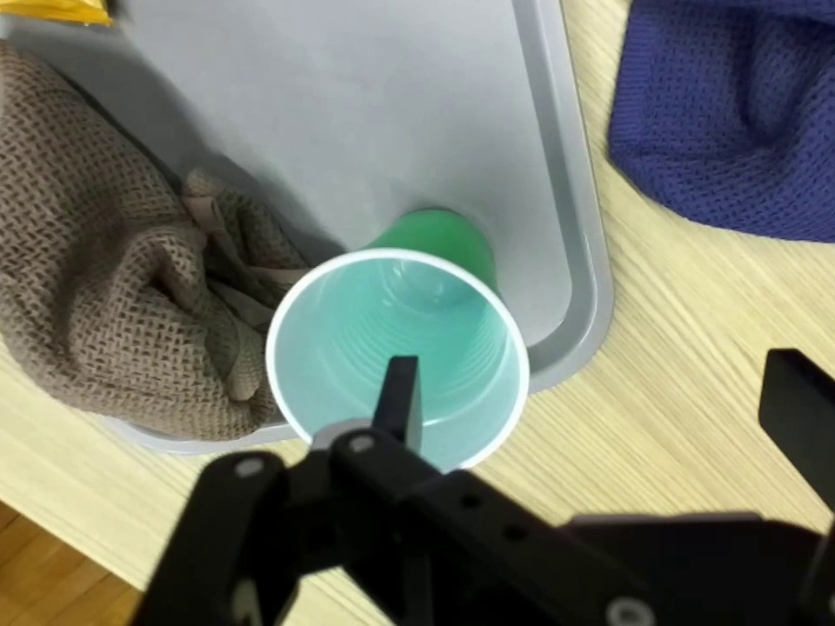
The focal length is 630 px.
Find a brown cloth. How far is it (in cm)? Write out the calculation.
Location: (143, 275)
Opposite edges: (27, 375), (159, 173)
Apparent size = sqrt((159 - 27)**2 + (375 - 173)**2) = 241 px
Actual size ~ 10.3 cm
Distance from the camera = focal length * actual size / apparent size = 630 * 10.3 / 241 = 26.9 cm
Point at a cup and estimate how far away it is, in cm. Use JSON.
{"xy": [402, 298], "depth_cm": 32.8}
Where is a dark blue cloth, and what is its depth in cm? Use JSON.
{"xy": [816, 124], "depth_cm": 25.2}
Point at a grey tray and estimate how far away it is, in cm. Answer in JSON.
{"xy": [375, 109], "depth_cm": 30.3}
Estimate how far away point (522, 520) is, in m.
0.085
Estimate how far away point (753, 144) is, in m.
0.283
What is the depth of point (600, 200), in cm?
31.6
